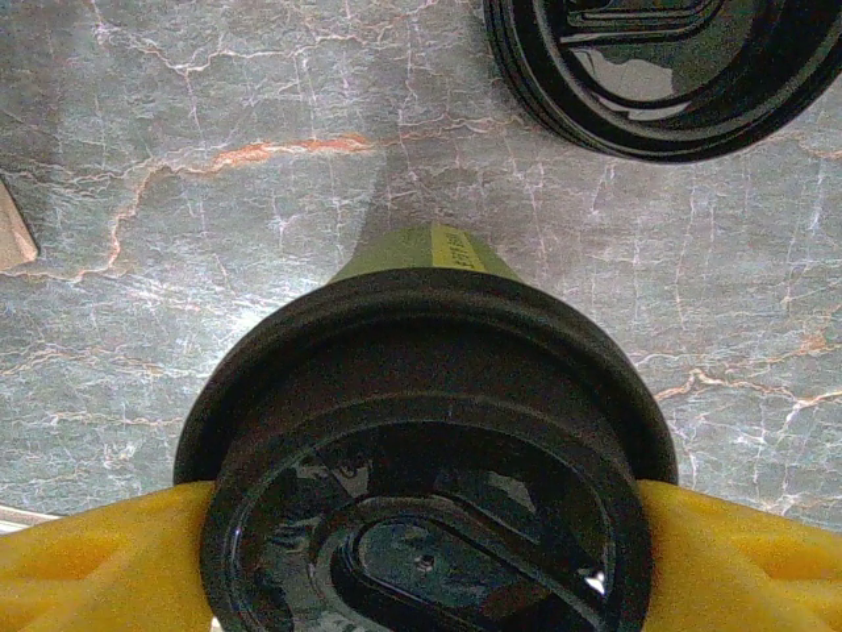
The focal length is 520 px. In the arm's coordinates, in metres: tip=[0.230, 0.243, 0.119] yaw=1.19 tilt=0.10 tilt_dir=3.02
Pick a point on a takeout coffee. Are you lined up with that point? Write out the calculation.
Takeout coffee: at (421, 435)
Where the gripper would land: (428, 505)
Offset right in the picture ~ 0.000 m
Offset up in the picture ~ 0.022 m
Picture right, in the arm's axes = (cos(yaw), sin(yaw)) = (cos(1.19), sin(1.19)) = (0.372, 0.928)
Picture up, in the arm's axes = (-sin(yaw), cos(yaw)) = (-0.928, 0.372)
Move = offset right * picture right + offset up * picture up = 0.000 * (0.372, 0.928) + 0.022 * (-0.928, 0.372) = (-0.020, 0.008) m
Target = tip + move = (0.230, 0.243) + (-0.020, 0.008) = (0.210, 0.251) m
Length of the move = sqrt((-0.020)**2 + 0.008**2) = 0.022 m
Lined up (within 0.02 m)? 0.022 >= 0.02, so no
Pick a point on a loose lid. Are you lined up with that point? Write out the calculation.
Loose lid: at (671, 66)
Where the gripper would land: (428, 505)
Offset right in the picture ~ 0.064 m
Offset up in the picture ~ 0.080 m
Picture right, in the arm's axes = (cos(yaw), sin(yaw)) = (cos(1.19), sin(1.19)) = (0.372, 0.928)
Picture up, in the arm's axes = (-sin(yaw), cos(yaw)) = (-0.928, 0.372)
Move = offset right * picture right + offset up * picture up = 0.064 * (0.372, 0.928) + 0.080 * (-0.928, 0.372) = (-0.050, 0.089) m
Target = tip + move = (0.230, 0.243) + (-0.050, 0.089) = (0.180, 0.332) m
Length of the move = sqrt((-0.050)**2 + 0.089**2) = 0.102 m
Lined up (within 0.02 m)? 0.102 >= 0.02, so no
